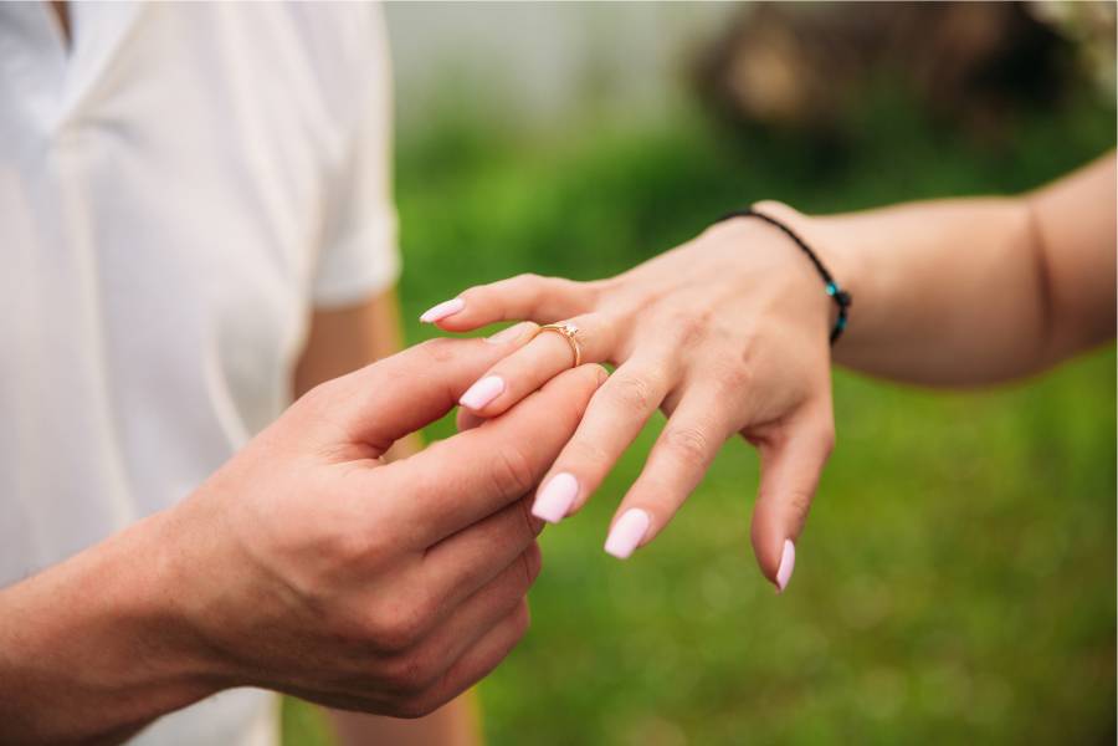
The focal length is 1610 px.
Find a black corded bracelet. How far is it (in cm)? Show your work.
Location: (814, 259)
Edge pixels: (752, 208), (845, 327)
Apparent size = sqrt((845 - 752)^2 + (327 - 208)^2) = 151 px
Physical size: about 5.3 cm
Distance from the camera = focal length * physical size / apparent size = 1610 * 5.3 / 151 = 56.5 cm
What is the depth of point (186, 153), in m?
0.538
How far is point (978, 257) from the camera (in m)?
0.603
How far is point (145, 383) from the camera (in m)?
0.538
